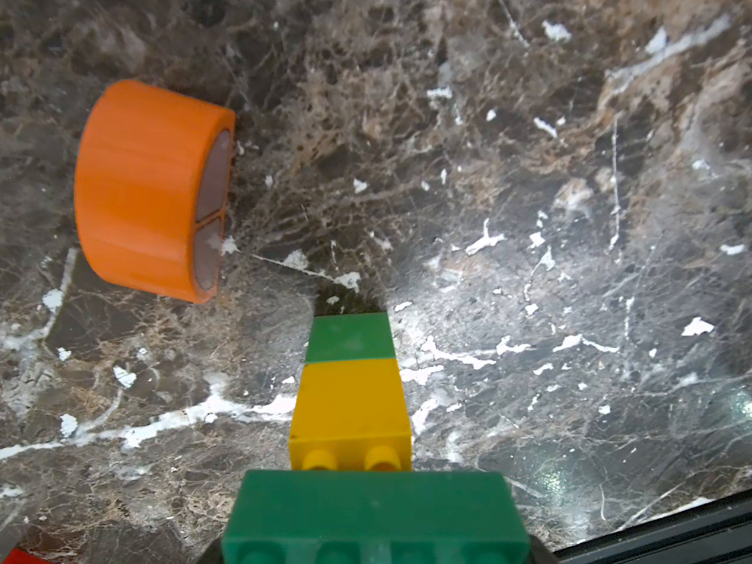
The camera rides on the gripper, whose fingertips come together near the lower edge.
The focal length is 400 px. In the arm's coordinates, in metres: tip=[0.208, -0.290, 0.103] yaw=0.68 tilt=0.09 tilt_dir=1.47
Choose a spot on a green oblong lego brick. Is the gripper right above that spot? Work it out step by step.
Green oblong lego brick: pixel (376, 562)
Where the gripper would land: (371, 560)
Error right in the picture ≈ 0.000 m
Error up in the picture ≈ 0.013 m
Picture right, in the arm's axes = (cos(yaw), sin(yaw)) = (cos(0.68), sin(0.68)) = (0.778, 0.629)
Picture up, in the arm's axes = (-sin(yaw), cos(yaw)) = (-0.629, 0.778)
Move = error right × picture right + error up × picture up = 0.000 × (0.778, 0.629) + 0.013 × (-0.629, 0.778) = (-0.008, 0.010) m
New position = tip + move = (0.208, -0.290) + (-0.008, 0.010) = (0.200, -0.280) m
Distance to move = √((-0.008)² + 0.010²) = 0.013 m
Lined up (within 0.02 m)? 0.013 < 0.02, so yes
